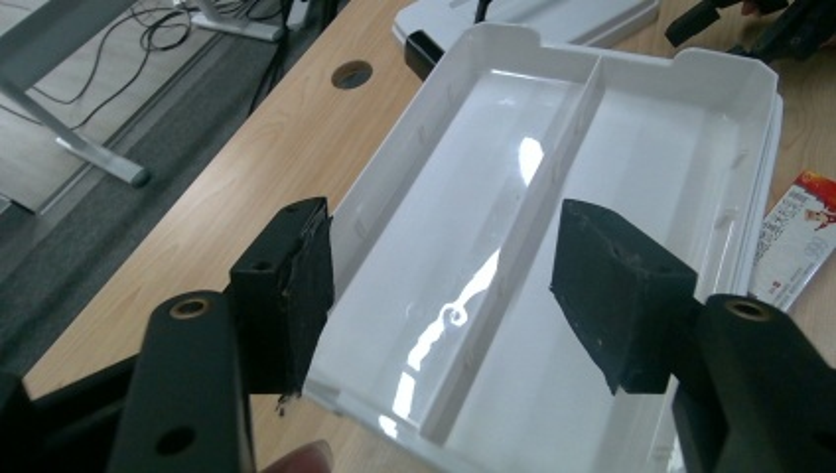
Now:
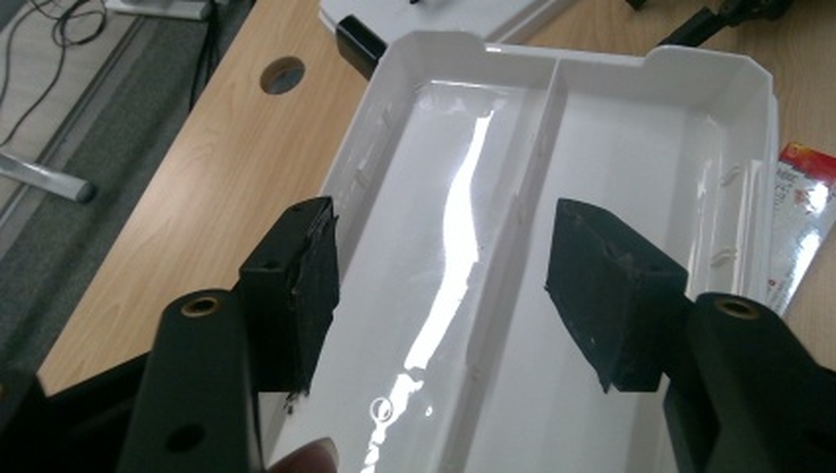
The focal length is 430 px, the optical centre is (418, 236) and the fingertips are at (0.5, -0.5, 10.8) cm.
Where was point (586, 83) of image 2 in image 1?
[622, 80]
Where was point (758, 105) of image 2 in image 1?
[763, 103]
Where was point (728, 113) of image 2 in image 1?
[741, 112]
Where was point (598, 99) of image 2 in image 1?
[631, 95]
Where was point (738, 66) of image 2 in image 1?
[751, 68]
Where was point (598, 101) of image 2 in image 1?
[631, 97]
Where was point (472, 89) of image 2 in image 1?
[523, 80]
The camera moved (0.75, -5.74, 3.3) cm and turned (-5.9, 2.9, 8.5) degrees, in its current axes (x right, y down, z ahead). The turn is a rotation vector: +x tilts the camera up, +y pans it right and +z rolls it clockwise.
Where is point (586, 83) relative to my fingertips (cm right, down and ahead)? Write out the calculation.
Same point in image 1: (622, 80)
Lens distortion: small
With the camera's turn undone = (622, 80) rotated by (5.9, -2.9, -8.5) degrees = (576, 4)
Parallax in y = 4 − 83 = -79 px
Pixels from centre = 4 − 236 = -232 px
Depth = (focal length × move down − pixels from centre × move ahead) / parallax = (430 × (-5.74) − (-232) × 3.3) / (-79) = (-2468.2 − (-765.6)) / (-79) = -1702.6 / (-79) = 21.6 cm
Right of the camera = (x − centre x) × depth / focal length = (586 − 418) × 21.6 / 430 = 8.4 cm
Down from the camera = (y − centre y) × depth / focal length = (83 − 236) × 21.6 / 430 = -7.7 cm
From the fingertips = (right, down, depth) − fingertips = (8.4, -7.7, 21.6) − (0.5, -0.5, 10.8) = (7.9, -7.2, 10.8) cm
Would closing now pinch that exact spot? no
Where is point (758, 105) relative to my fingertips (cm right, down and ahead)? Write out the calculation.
Same point in image 1: (763, 103)
Lens distortion: small
With the camera's turn undone = (763, 103) rotated by (5.9, -2.9, -8.5) degrees = (716, 10)
Parallax in y = 10 − 105 = -95 px
Pixels from centre = 10 − 236 = -226 px
Depth = (focal length × move down − pixels from centre × move ahead) / parallax = (430 × (-5.74) − (-226) × 3.3) / (-95) = (-2468.2 − (-745.8)) / (-95) = -1722.4 / (-95) = 18.1 cm
Right of the camera ≈ 14.5 cm
Down from the camera ≈ -5.6 cm
From the fingertips = (right, down, depth) − fingertips = (14.5, -5.6, 18.1) − (0.5, -0.5, 10.8) = (14.0, -5.1, 7.3) cm
Would closing now pinch that exact spot? no
